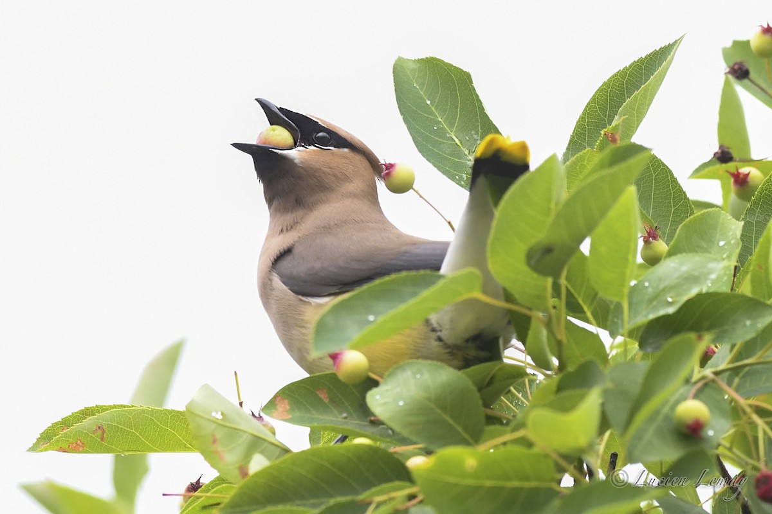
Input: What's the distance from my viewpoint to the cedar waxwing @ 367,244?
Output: Approx. 388mm.
